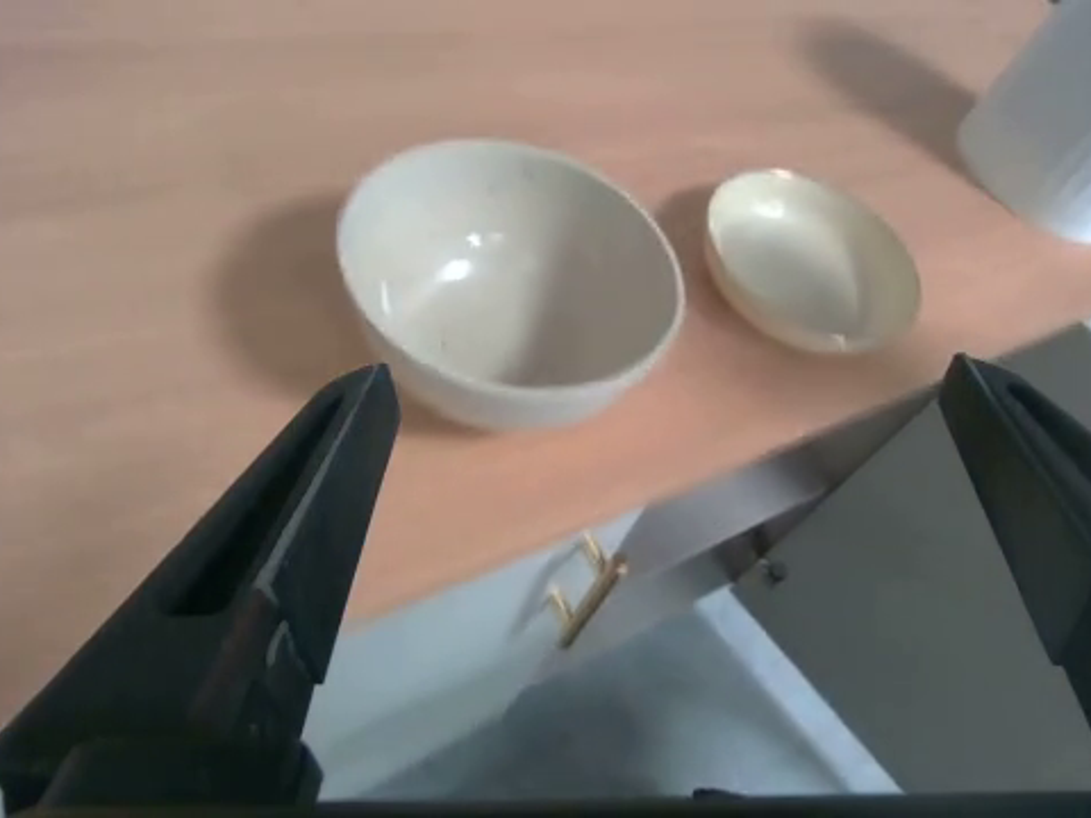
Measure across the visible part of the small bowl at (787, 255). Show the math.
Actual size ≈ 14.2 cm
Opposite edges: (708, 215), (915, 319)
Apparent size = √((915 − 708)² + (319 − 215)²) = 232 px
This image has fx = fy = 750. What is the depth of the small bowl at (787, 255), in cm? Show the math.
Depth = focal length × actual size ÷ apparent size = 750 × 14.2 ÷ 232 = 45.9 cm
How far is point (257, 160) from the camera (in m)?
0.388
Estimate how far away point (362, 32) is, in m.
0.471
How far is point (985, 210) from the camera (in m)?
0.618
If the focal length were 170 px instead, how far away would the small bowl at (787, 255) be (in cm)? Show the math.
Depth = focal length × actual size ÷ apparent size = 170 × 14.2 ÷ 232 = 10.4 cm
